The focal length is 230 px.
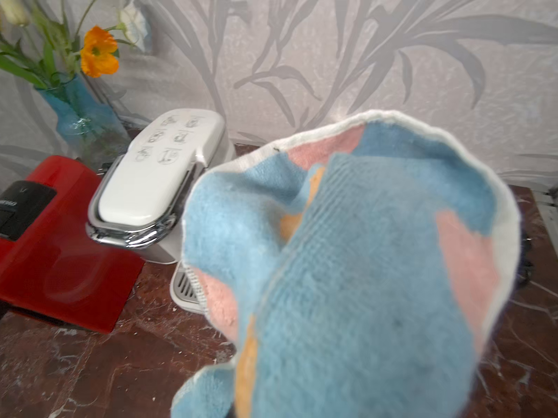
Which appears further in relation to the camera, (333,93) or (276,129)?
(276,129)

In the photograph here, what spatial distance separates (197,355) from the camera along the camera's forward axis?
36.1cm

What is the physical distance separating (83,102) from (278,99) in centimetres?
44.3

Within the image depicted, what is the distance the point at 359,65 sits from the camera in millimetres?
468

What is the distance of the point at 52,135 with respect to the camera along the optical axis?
0.643 m

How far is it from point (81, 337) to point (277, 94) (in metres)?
0.578

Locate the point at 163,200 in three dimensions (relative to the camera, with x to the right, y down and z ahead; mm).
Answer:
(-113, -8, 233)

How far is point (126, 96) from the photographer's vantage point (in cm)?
70.6

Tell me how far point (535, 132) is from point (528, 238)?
0.201m

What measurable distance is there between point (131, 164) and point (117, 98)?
0.627 meters

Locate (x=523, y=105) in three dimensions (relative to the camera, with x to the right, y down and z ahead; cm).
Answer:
(45.9, -18.2, 43.2)

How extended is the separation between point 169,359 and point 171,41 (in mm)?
606

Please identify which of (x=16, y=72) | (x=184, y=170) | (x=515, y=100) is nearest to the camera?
(x=184, y=170)

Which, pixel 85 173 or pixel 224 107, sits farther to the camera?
pixel 224 107

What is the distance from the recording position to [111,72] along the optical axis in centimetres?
42.2

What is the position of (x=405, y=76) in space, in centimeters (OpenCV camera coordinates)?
(24.8, -24.3, 45.8)

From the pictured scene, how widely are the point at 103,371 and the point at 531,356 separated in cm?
62.9

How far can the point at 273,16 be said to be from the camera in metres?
0.452

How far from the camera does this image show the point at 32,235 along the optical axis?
0.953ft

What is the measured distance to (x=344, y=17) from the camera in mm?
421

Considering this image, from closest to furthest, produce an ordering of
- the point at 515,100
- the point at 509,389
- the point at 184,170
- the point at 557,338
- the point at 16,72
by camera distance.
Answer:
the point at 184,170 < the point at 509,389 < the point at 557,338 < the point at 515,100 < the point at 16,72

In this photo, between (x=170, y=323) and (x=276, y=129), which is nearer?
(x=170, y=323)

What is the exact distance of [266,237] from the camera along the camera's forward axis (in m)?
0.065
